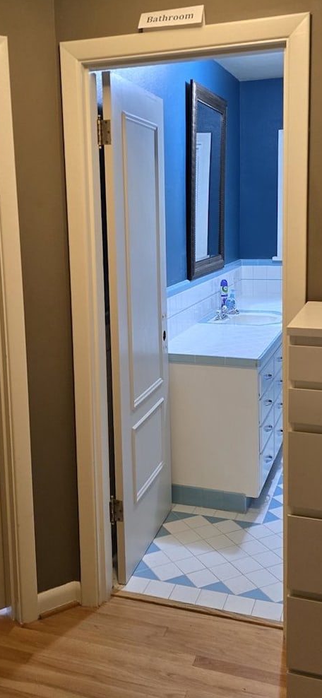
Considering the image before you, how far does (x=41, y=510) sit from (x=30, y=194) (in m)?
1.13

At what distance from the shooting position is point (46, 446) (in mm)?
2341

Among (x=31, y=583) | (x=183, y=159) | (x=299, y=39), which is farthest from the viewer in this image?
(x=183, y=159)

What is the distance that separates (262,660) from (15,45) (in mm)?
2183

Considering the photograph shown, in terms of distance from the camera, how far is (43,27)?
207 cm

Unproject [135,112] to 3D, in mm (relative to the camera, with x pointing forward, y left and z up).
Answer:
(2522, 101, 959)

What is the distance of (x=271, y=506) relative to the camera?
11.0 feet

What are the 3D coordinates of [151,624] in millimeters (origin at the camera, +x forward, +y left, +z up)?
(2408, 36, -991)

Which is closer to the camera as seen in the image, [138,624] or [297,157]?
[297,157]

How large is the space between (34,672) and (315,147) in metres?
1.89

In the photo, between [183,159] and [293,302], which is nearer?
[293,302]

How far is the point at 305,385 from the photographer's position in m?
1.60

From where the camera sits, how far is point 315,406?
159 centimetres

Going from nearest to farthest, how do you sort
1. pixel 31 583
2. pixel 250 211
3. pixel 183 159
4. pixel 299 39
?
pixel 299 39
pixel 31 583
pixel 183 159
pixel 250 211

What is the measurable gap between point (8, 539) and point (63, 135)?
145cm

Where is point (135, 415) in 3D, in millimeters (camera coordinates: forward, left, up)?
(2686, 105, -274)

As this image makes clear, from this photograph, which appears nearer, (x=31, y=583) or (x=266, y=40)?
(x=266, y=40)

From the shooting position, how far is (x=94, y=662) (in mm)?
2204

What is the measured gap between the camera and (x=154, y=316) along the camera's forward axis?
2.87m

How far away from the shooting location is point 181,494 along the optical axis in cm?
336

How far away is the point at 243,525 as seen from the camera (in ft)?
10.3

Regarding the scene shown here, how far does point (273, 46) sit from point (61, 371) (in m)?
1.30

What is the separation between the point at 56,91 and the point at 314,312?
116cm
